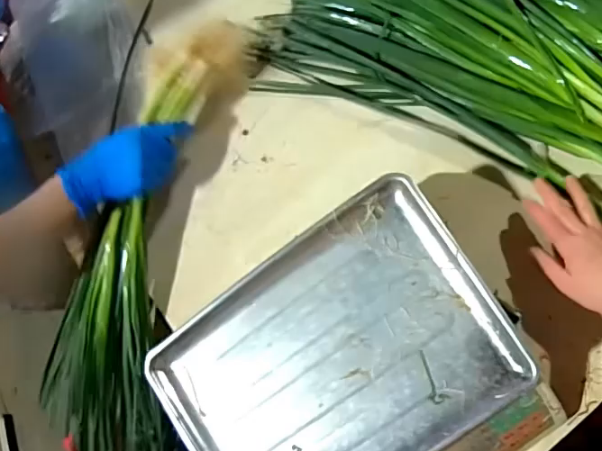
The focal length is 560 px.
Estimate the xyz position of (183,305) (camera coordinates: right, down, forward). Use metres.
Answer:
(-0.157, 0.100, 0.722)

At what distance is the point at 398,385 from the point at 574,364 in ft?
0.73

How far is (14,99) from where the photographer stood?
38.35 inches

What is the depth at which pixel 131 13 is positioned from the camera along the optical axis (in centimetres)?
88.9

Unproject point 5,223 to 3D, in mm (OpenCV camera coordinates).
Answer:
(-359, -16, 602)

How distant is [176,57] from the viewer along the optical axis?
2.202 ft

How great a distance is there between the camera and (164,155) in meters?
0.70

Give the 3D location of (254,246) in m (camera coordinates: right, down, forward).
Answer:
(-0.059, 0.026, 0.699)

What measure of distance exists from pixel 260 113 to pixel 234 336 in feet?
1.05

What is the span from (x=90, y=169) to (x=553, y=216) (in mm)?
547

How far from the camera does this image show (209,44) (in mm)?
671

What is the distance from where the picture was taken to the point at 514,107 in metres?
0.61

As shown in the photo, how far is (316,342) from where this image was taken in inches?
21.08

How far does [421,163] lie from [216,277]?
0.962 ft

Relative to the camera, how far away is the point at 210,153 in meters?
0.76

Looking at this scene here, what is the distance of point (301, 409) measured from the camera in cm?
52.5
